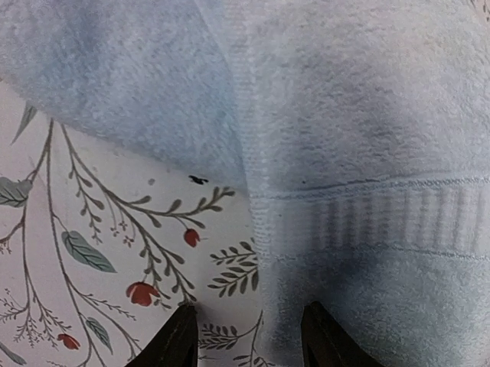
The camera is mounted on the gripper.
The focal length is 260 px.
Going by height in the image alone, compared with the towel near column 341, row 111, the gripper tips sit lower.
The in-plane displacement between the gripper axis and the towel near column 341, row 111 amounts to 1.0 in right and 3.0 in up.
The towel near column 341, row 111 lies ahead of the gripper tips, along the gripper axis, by 0.3 in.
